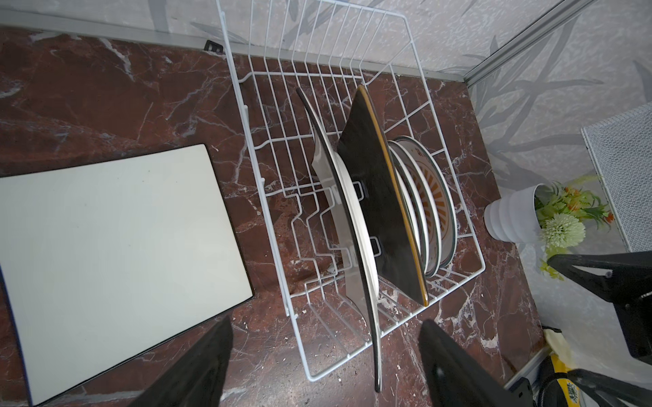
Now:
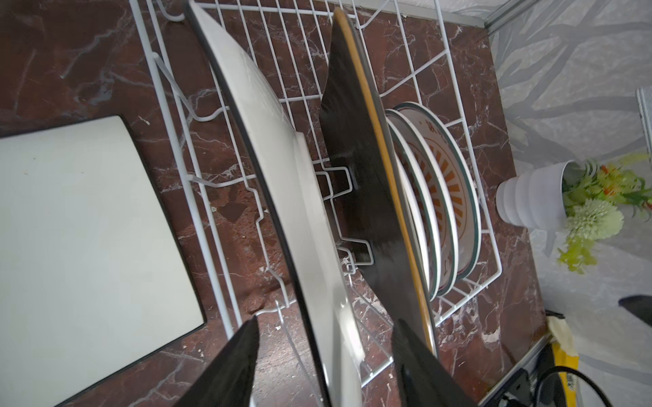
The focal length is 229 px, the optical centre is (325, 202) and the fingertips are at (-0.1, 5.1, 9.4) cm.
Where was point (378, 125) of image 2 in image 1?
[386, 152]
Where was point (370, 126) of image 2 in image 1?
[381, 153]
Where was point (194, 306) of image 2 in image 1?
[246, 283]
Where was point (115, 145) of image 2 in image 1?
[199, 164]
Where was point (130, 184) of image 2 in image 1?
[205, 191]
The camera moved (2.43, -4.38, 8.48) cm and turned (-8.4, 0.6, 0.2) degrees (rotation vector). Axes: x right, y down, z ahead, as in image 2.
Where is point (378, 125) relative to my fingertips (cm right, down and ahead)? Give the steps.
Match in image 1: (386, 152)
Lens distortion: small, but non-square pixels can throw off triangulation
Estimated depth ~ 10.8 cm
Right of the camera ~ 2.5 cm
Down from the camera ~ -3.4 cm
Offset = (right, down, depth) - fingertips = (2.5, -3.4, 10.8) - (-0.1, 5.1, 9.4) = (2.6, -8.5, 1.4) cm
Between the fingers? no
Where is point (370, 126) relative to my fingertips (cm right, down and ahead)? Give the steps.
Match in image 1: (381, 153)
Lens distortion: small, but non-square pixels can throw off triangulation
Estimated depth ~ 11.2 cm
Right of the camera ~ 2.2 cm
Down from the camera ~ -3.5 cm
Offset = (right, down, depth) - fingertips = (2.2, -3.5, 11.2) - (-0.1, 5.1, 9.4) = (2.3, -8.6, 1.8) cm
Between the fingers? no
